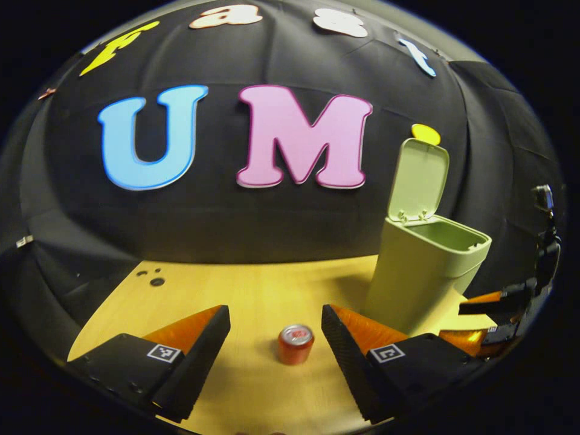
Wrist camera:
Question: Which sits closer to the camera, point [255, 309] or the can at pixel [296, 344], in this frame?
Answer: The can at pixel [296, 344].

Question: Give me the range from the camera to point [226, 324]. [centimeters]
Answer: Approx. 13.2 cm.

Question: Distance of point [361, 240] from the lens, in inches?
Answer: Approx. 25.0 in.

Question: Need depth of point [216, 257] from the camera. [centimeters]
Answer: Approx. 57.2 cm.

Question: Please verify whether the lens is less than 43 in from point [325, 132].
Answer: Yes.

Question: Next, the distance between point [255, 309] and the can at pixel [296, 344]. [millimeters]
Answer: Approx. 216 mm.

